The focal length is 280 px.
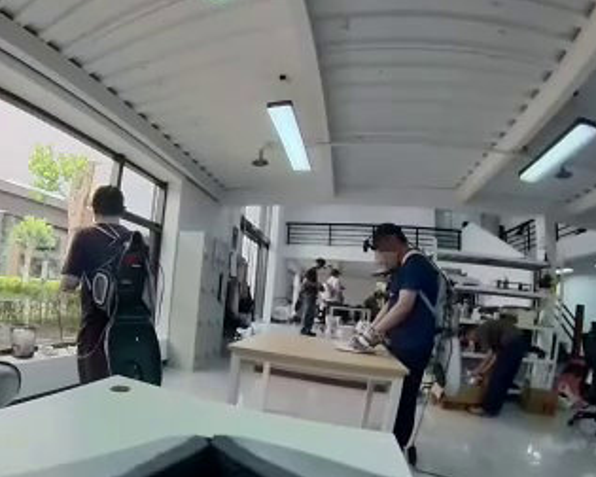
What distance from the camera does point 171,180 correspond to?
3931mm

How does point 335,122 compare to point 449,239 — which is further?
point 449,239

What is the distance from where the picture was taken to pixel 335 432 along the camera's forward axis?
58.3 cm

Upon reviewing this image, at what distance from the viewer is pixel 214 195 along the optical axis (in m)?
4.938

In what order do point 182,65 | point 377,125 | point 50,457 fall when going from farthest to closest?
1. point 377,125
2. point 182,65
3. point 50,457

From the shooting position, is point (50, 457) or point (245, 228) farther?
point (245, 228)

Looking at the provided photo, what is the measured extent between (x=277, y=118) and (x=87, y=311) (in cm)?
213.8

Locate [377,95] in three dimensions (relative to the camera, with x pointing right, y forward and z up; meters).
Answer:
(0.786, 2.775, 1.347)

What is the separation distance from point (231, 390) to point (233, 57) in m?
2.533

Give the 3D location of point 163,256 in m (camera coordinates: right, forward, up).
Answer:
(-1.873, 3.755, -0.209)

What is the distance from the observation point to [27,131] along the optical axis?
1.839 m

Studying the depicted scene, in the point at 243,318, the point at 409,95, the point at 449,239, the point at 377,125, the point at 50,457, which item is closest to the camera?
the point at 50,457

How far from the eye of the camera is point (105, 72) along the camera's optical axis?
213.6 cm

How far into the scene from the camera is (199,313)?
3.557m

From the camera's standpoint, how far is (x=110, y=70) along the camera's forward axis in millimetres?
2130

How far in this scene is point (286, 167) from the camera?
438.9 cm

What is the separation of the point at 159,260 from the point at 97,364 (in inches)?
113.59

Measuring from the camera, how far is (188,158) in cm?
393.9

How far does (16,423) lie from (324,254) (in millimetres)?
5557

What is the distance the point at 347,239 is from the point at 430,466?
430.8 cm

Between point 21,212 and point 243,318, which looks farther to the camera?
point 243,318

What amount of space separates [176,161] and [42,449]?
386.9 cm

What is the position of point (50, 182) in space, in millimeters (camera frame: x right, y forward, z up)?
(-2269, 2099, 665)
